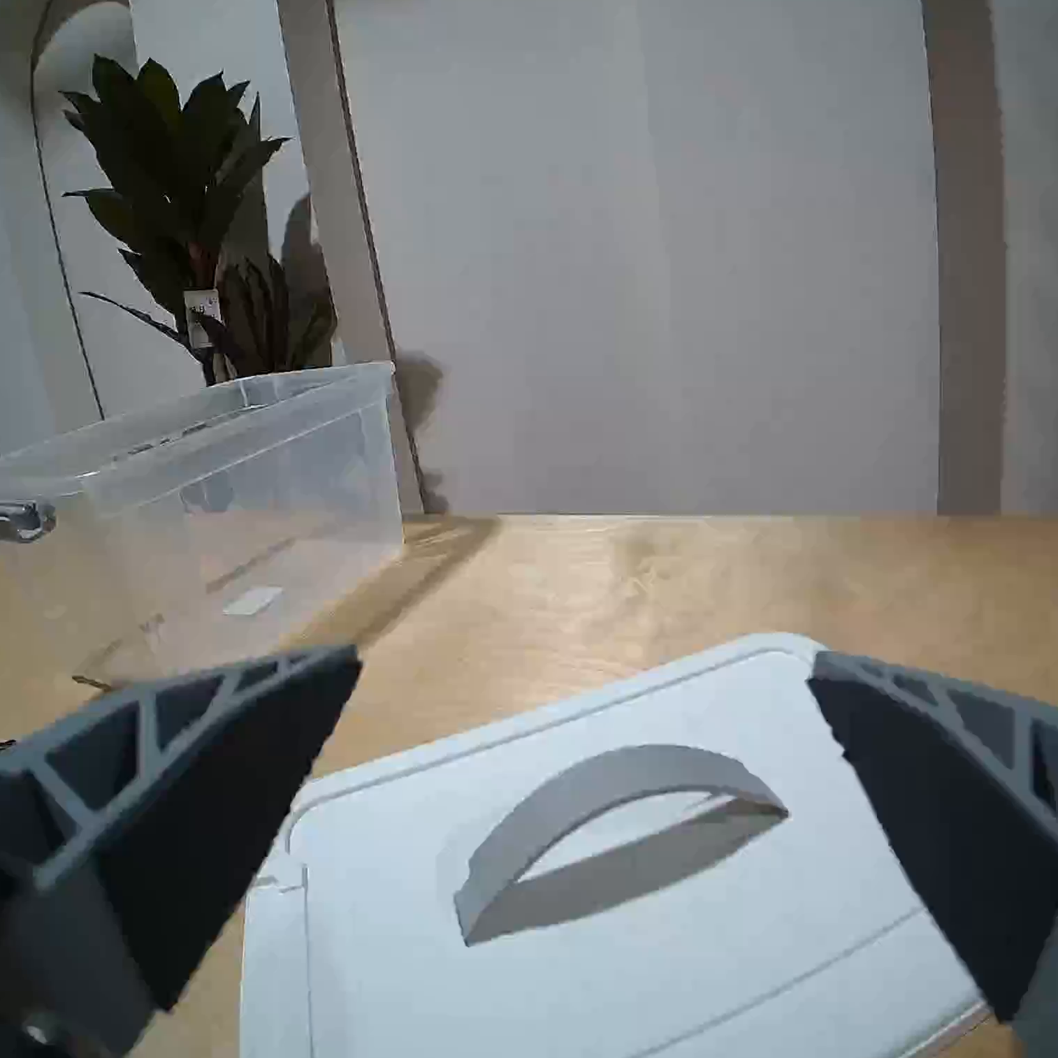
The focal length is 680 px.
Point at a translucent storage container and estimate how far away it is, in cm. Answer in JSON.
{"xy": [178, 534], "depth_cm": 37.6}
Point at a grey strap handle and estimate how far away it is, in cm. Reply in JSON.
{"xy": [607, 780], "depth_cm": 22.7}
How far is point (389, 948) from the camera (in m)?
0.22
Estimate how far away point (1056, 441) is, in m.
1.34
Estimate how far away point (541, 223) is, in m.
1.55
